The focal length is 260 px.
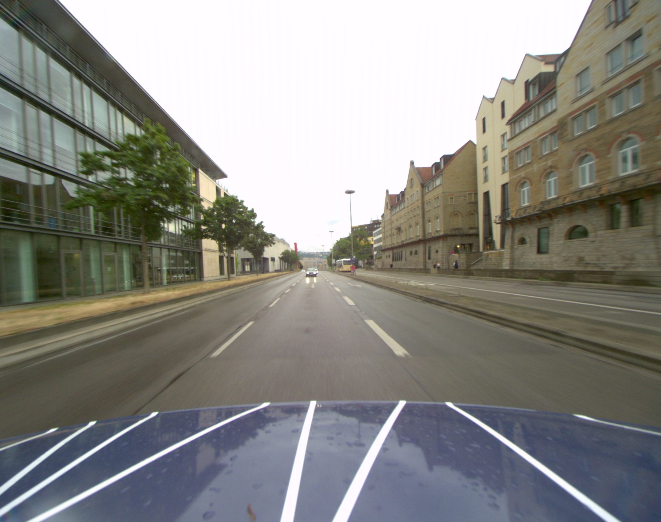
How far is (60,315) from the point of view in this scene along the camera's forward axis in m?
7.51

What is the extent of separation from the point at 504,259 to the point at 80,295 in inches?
1562

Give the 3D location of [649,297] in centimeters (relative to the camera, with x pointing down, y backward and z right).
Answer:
(165, -1269, 1413)

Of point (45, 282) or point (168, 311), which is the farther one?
point (45, 282)

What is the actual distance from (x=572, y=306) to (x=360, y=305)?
25.6 ft

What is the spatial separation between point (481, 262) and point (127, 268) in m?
41.0

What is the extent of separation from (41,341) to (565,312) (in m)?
14.2

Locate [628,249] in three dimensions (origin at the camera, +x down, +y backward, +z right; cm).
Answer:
(-66, -1797, 1867)

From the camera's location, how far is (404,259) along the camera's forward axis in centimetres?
6241

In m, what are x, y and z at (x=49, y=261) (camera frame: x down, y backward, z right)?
(0.03, -18.89, -21.61)

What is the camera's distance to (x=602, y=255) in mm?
19482

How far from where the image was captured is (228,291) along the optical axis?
16544mm

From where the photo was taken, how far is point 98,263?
17.7m

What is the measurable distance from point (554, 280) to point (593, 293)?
5580 millimetres

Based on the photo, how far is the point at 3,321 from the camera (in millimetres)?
7047

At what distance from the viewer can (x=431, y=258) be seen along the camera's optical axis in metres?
47.7

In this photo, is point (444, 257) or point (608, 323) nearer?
point (608, 323)

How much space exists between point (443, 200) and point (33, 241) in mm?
46433

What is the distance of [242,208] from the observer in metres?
28.6

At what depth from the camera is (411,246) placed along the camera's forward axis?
56426 mm

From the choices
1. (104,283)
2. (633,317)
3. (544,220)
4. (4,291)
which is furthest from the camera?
(544,220)

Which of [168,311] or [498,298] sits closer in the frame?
[168,311]

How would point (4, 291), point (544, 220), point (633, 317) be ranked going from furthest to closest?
1. point (544, 220)
2. point (4, 291)
3. point (633, 317)
